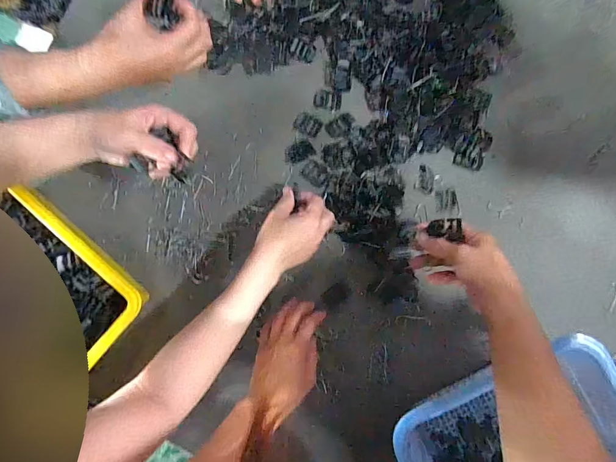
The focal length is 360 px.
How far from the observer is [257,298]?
431mm

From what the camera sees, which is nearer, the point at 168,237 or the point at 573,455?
the point at 573,455

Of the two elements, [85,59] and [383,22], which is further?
[383,22]

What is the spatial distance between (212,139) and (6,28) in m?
0.471

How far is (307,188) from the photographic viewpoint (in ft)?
1.710

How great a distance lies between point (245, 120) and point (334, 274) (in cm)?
26.3

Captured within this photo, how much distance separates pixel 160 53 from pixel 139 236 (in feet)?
0.854

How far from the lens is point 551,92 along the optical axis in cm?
53.2

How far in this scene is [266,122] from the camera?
54.0 cm

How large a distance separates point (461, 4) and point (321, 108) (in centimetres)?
24.6

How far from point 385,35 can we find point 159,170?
0.374 metres

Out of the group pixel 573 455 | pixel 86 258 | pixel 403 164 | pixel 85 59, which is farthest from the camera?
pixel 403 164

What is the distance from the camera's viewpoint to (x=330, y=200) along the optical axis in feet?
1.707

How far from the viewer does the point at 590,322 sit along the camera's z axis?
510 mm

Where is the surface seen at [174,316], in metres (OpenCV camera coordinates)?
(-0.186, 0.120, 0.504)

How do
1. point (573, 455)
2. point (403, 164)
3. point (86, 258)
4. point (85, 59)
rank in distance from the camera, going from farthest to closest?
point (403, 164) > point (86, 258) > point (85, 59) > point (573, 455)

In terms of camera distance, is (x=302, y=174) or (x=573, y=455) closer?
(x=573, y=455)

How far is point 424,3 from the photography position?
518 mm

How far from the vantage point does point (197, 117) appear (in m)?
0.531

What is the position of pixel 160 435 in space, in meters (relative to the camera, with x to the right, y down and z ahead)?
(-0.150, 0.208, 0.367)

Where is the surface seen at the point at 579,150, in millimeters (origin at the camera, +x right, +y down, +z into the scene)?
(399, -118, 532)

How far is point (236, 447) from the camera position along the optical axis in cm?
35.0

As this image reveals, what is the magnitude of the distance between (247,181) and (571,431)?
17.71 inches
